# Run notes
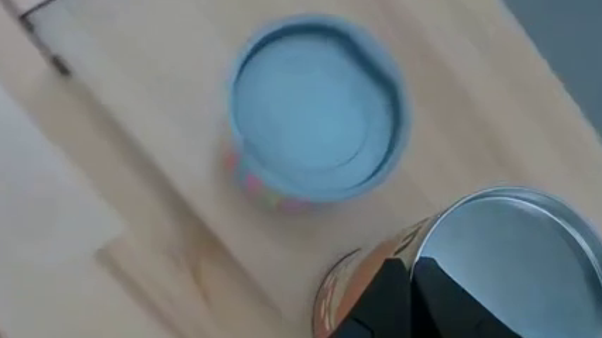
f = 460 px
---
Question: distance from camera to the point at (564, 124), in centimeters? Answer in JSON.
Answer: {"estimate_cm": 23.8}

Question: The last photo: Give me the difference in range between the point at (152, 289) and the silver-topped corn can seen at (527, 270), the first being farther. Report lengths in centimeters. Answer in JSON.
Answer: {"estimate_cm": 11.0}

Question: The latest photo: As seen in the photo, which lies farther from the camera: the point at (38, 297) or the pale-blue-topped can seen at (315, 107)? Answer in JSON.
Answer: {"estimate": "point at (38, 297)"}

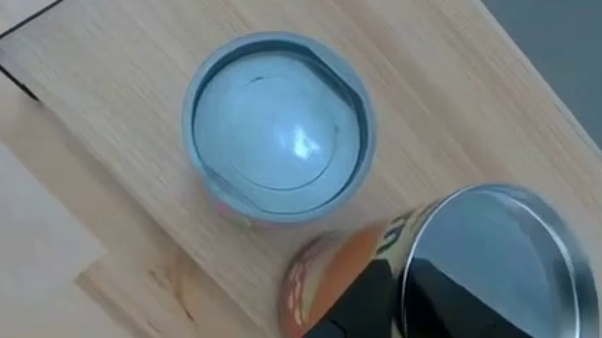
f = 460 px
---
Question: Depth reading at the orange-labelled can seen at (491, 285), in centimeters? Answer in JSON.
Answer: {"estimate_cm": 12.3}

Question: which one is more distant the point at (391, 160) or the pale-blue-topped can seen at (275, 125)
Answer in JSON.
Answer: {"estimate": "point at (391, 160)"}

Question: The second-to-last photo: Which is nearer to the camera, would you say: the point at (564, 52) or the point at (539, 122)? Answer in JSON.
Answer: {"estimate": "point at (539, 122)"}

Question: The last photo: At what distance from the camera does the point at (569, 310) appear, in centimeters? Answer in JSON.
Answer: {"estimate_cm": 12.7}

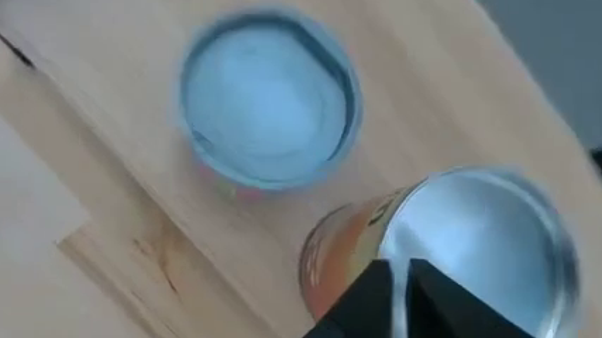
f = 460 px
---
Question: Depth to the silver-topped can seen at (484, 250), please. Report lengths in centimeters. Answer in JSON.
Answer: {"estimate_cm": 13.0}

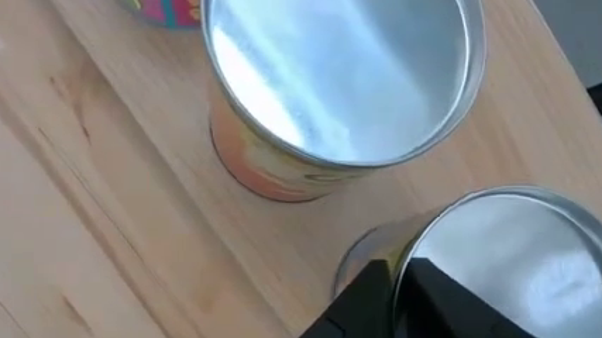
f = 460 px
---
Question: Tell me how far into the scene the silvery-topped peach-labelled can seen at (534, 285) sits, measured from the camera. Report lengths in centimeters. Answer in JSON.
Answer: {"estimate_cm": 10.7}

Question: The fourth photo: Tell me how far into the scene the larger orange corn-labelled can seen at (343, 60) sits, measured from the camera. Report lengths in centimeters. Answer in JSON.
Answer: {"estimate_cm": 9.9}

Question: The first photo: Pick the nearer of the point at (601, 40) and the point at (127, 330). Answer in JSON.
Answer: {"estimate": "point at (127, 330)"}

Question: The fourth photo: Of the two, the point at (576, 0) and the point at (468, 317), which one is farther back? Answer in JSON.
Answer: {"estimate": "point at (576, 0)"}

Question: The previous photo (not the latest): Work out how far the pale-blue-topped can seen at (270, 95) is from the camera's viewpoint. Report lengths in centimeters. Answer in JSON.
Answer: {"estimate_cm": 16.1}

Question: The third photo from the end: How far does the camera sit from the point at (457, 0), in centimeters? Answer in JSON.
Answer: {"estimate_cm": 24.5}

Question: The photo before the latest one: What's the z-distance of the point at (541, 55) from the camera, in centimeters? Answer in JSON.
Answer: {"estimate_cm": 127.2}

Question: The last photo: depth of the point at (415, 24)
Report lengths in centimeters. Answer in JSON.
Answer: {"estimate_cm": 10.3}

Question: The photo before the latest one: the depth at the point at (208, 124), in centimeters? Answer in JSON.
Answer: {"estimate_cm": 15.5}

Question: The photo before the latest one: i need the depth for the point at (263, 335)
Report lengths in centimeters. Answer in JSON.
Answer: {"estimate_cm": 23.6}

